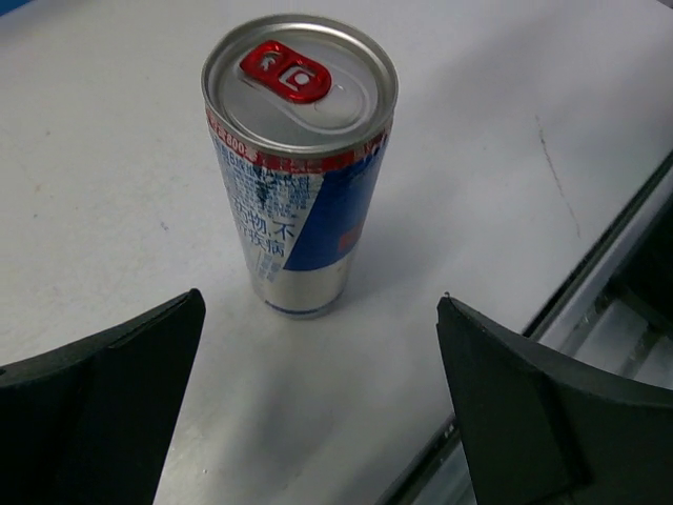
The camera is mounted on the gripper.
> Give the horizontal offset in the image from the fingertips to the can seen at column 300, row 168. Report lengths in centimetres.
Left 0.3 cm.
